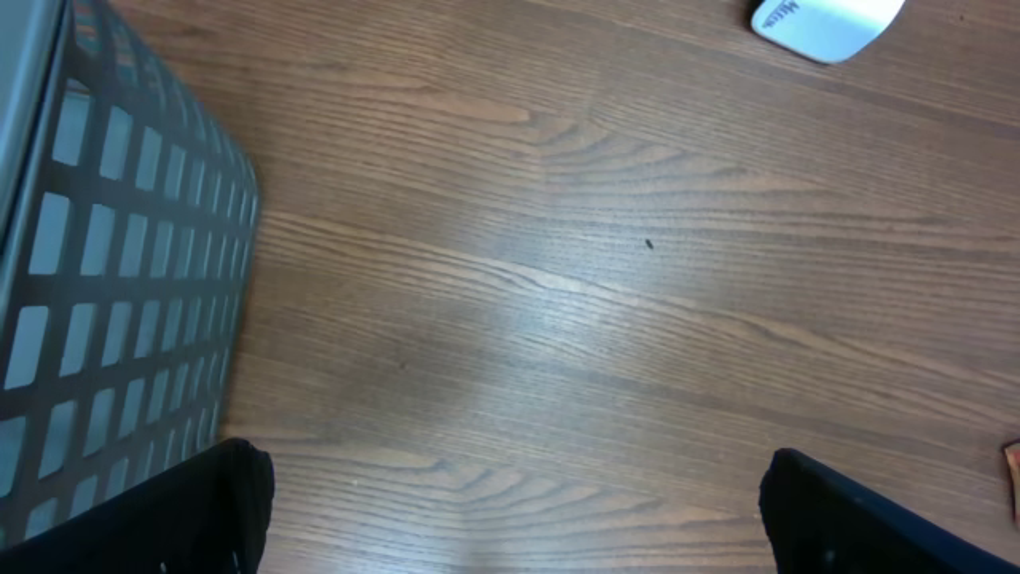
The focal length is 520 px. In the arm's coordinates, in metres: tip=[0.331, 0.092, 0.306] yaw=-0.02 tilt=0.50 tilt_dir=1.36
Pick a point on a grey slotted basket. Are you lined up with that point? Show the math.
Grey slotted basket: at (129, 208)
Spot straight below the gripper: (469, 344)
Gap right in the image ≈ -0.143 m
Gap up in the image ≈ 0.068 m
Image right, in the arm's axes = (cos(yaw), sin(yaw)) = (cos(-0.02), sin(-0.02)) = (1.000, -0.020)
Image up, in the arm's axes = (-sin(yaw), cos(yaw)) = (0.020, 1.000)
Move = gap right × image right + gap up × image up = -0.143 × (1.000, -0.020) + 0.068 × (0.020, 1.000) = (-0.142, 0.071) m
New position = tip + move = (0.331, 0.092) + (-0.142, 0.071) = (0.189, 0.163) m
Distance to move = √((-0.142)² + 0.071²) = 0.159 m
Lined up (within 0.02 m)? 0.159 ≥ 0.02, so no
